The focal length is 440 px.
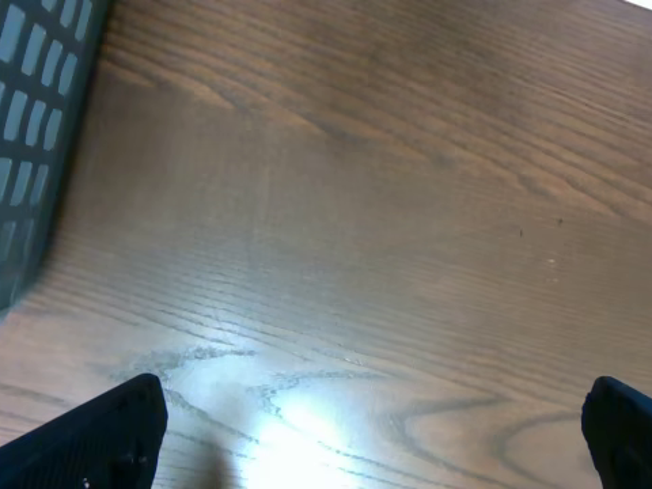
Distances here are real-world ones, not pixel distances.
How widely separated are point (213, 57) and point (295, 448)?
1.060 feet

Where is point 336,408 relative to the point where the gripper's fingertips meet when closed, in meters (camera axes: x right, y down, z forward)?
(0.000, 0.104, 0.278)

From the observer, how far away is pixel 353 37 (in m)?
0.355

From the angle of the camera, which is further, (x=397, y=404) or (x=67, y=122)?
(x=397, y=404)

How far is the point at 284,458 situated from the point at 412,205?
9.34 inches

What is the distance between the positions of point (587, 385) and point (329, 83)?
0.352 metres

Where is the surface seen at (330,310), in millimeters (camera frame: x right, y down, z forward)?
(5, 54, 367)

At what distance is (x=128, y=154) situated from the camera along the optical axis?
1.158ft

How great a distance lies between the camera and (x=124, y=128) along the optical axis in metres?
0.352

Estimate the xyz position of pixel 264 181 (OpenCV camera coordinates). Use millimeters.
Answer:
(-48, -50, 359)

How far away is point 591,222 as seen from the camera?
37.3cm

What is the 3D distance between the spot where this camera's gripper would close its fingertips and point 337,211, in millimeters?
275

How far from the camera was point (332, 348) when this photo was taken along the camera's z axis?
36.9cm

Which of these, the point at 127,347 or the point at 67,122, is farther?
the point at 127,347

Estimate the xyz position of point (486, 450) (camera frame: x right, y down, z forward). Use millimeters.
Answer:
(144, 185, 381)

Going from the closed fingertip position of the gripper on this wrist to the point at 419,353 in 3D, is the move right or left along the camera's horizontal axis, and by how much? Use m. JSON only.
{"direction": "right", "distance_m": 0.071}

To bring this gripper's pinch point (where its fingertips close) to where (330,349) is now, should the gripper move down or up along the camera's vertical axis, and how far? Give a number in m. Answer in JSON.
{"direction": "down", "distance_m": 0.054}

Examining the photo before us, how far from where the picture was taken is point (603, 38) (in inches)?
14.29

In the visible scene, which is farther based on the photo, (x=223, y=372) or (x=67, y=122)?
(x=223, y=372)

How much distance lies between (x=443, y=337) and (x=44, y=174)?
31.9cm

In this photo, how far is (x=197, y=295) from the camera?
1.187 ft

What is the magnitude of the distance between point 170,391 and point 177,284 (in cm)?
8.7

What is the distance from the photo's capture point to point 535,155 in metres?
0.367

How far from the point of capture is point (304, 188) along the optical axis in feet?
1.182

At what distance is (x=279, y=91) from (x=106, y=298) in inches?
8.26
